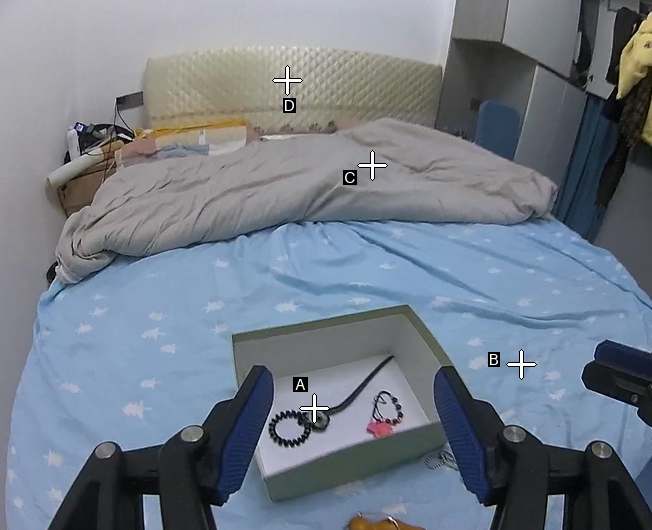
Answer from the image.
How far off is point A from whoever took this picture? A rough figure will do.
roughly 16 inches
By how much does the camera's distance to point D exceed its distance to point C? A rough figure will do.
roughly 19 inches
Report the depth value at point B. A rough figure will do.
roughly 18 inches
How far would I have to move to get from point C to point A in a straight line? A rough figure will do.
roughly 34 inches
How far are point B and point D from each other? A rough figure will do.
roughly 66 inches
